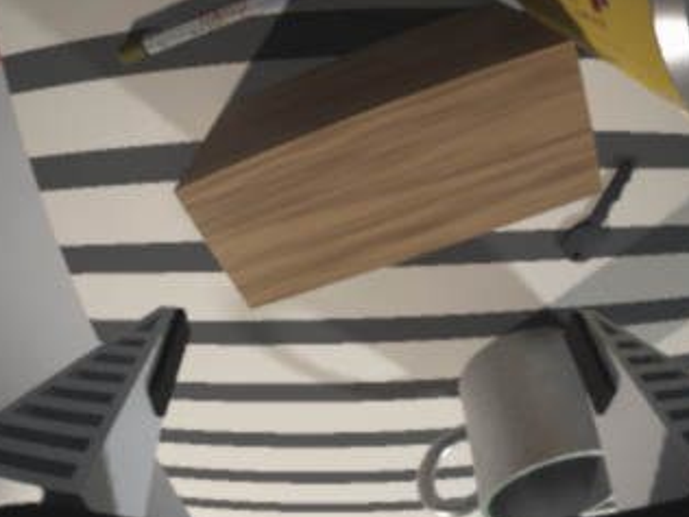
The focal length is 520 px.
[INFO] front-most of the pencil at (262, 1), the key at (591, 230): the pencil
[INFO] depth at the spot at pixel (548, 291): 9.4 in
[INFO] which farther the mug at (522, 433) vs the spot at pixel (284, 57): the mug at (522, 433)
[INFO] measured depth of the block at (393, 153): 5.0 in
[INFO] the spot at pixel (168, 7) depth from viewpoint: 6.4 in
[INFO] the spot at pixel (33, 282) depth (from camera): 45.4 in
